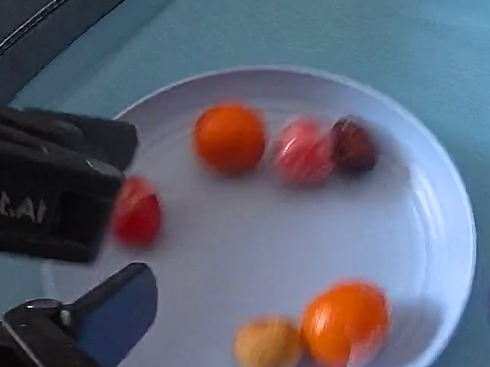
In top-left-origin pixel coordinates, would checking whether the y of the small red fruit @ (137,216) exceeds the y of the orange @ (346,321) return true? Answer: no
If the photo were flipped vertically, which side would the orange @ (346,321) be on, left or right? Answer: right
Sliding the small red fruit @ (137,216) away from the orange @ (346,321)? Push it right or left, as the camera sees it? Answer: left
